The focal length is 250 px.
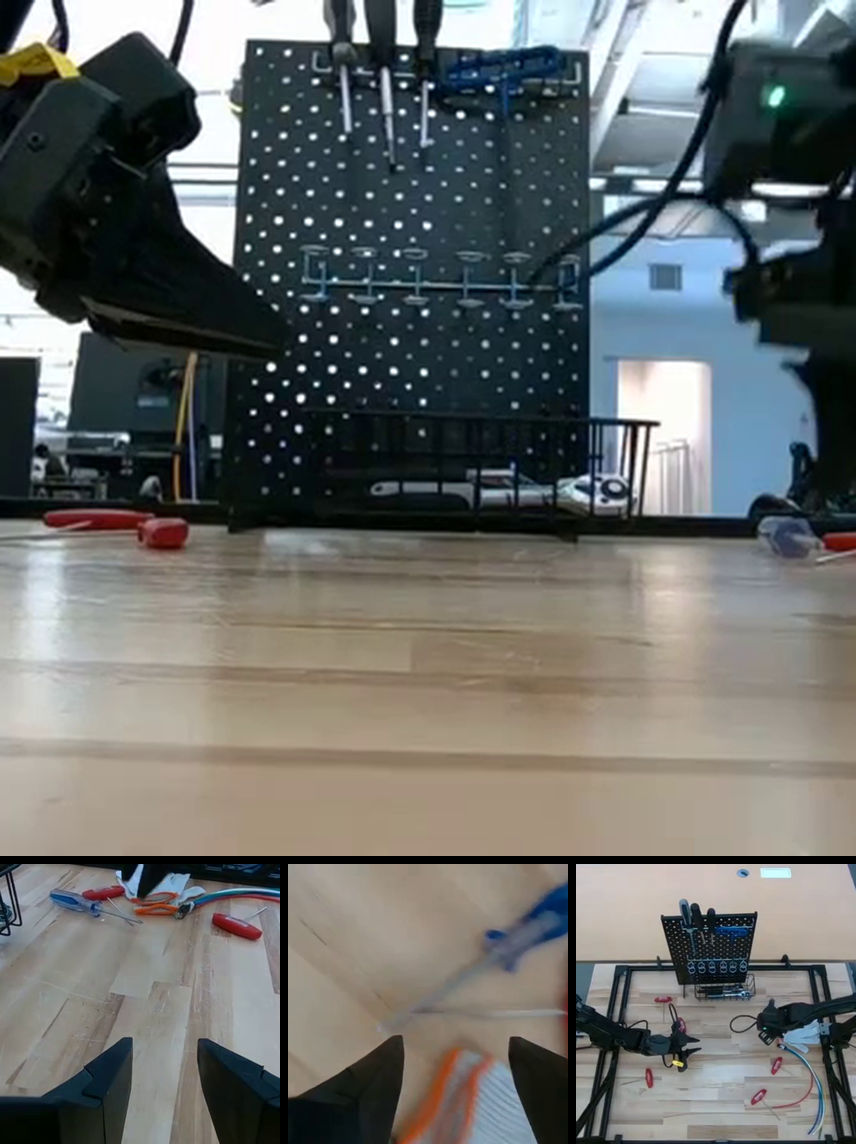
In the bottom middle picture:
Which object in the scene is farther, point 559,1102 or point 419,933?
point 419,933

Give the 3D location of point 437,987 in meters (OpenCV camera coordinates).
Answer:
(0.006, -0.010, 0.152)

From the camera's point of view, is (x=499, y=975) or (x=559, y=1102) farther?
(x=499, y=975)

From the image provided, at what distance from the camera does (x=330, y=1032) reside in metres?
0.15

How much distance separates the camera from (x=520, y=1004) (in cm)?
15.9

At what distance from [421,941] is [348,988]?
0.05 m

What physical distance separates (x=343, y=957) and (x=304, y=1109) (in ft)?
0.38

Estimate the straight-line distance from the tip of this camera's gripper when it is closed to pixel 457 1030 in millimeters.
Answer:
47

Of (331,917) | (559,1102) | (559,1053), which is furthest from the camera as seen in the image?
(559,1053)

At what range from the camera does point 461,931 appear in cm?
15.1

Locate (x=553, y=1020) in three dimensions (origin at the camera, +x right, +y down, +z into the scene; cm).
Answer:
(8.3, 1.1, 16.3)

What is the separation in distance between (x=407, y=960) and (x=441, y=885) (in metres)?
0.05

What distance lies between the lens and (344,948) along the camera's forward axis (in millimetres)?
143

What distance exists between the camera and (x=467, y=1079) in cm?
15.0

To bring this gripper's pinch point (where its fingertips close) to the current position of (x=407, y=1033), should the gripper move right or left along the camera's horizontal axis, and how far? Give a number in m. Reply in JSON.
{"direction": "left", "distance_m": 0.025}

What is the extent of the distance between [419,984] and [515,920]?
2.85 inches

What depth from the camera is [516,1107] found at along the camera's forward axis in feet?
0.48

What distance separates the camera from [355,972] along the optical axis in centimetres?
14.5

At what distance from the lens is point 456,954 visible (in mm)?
152

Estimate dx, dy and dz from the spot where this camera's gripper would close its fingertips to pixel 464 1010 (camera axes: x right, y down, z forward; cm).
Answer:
(0.9, -1.5, 4.7)

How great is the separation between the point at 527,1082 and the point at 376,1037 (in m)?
0.09

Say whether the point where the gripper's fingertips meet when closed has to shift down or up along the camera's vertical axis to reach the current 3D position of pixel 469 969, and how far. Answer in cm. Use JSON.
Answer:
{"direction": "up", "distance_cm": 4.0}

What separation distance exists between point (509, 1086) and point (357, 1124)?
11.4 cm

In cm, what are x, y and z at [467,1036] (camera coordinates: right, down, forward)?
(2.5, 2.0, 15.7)

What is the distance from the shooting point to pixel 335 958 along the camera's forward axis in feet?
0.47

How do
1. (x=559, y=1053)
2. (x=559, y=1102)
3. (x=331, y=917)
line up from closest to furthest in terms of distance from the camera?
(x=559, y=1102) < (x=331, y=917) < (x=559, y=1053)
